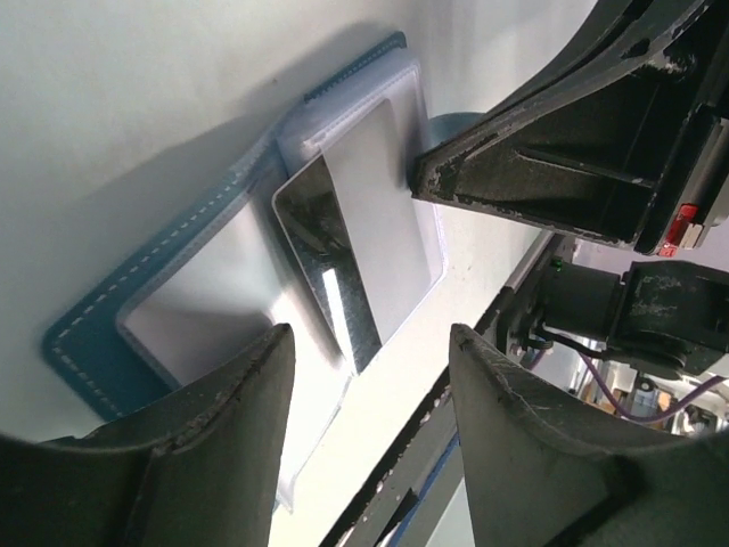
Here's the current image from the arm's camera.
0.99 m — is the surface at x=584, y=294 closer than that to the camera? Reply YES or NO.

YES

So how far away from us is the surface at x=251, y=521 in this picture, in metres?

0.096 m

Which is nearer in depth, the surface at x=301, y=356 or the surface at x=451, y=219?

The surface at x=301, y=356

How far is the surface at x=451, y=219 located from the surface at x=620, y=221, in metres?

0.103 m

which is nearer, the surface at x=281, y=129 or the surface at x=620, y=221

The surface at x=281, y=129

Can you measure the surface at x=584, y=294 to the surface at x=652, y=70, in metres?

0.287 m

